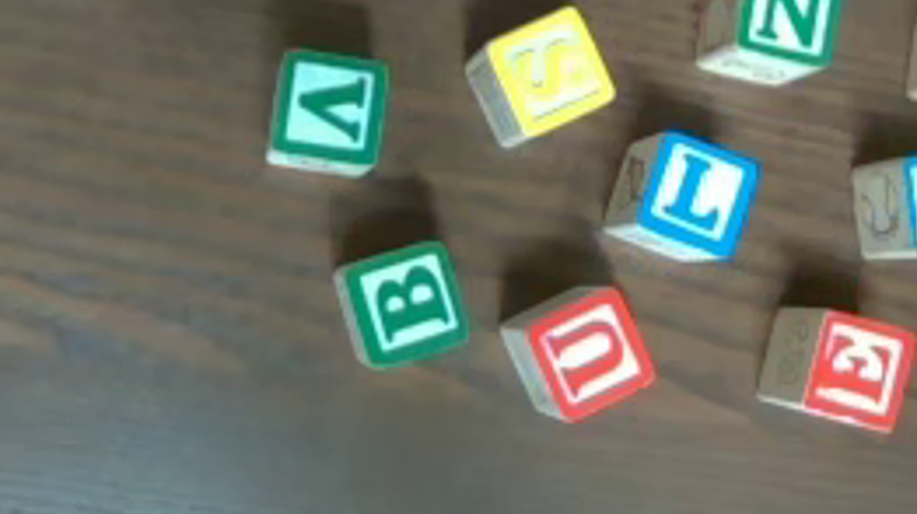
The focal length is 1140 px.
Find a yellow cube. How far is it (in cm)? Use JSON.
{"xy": [537, 75], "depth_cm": 32.7}
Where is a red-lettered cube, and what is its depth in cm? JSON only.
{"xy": [575, 340], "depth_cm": 32.4}
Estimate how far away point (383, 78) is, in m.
0.32
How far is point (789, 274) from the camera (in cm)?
36.2
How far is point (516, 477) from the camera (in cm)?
35.2
